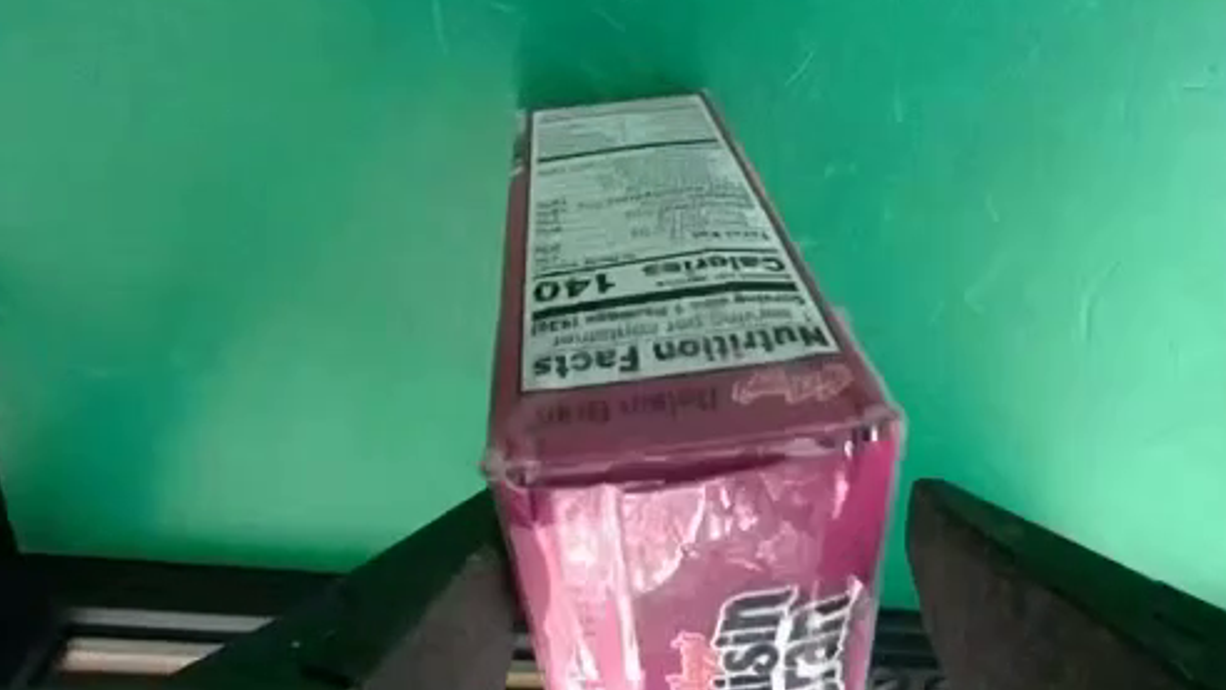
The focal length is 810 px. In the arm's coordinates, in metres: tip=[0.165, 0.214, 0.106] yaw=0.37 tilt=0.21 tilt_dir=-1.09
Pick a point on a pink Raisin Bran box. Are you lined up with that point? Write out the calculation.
Pink Raisin Bran box: pixel (679, 442)
Going straight down, the gripper lands at: (739, 524)
Gap right in the picture ≈ -0.009 m
Gap up in the picture ≈ 0.025 m
Picture right, in the arm's axes = (cos(yaw), sin(yaw)) = (cos(0.37), sin(0.37)) = (0.932, 0.362)
Picture up, in the arm's axes = (-sin(yaw), cos(yaw)) = (-0.362, 0.932)
Move = gap right × picture right + gap up × picture up = -0.009 × (0.932, 0.362) + 0.025 × (-0.362, 0.932) = (-0.017, 0.020) m
New position = tip + move = (0.165, 0.214) + (-0.017, 0.020) = (0.148, 0.234) m
Distance to move = √((-0.017)² + 0.020²) = 0.026 m
Lined up (within 0.02 m)? 0.026 ≥ 0.02, so no
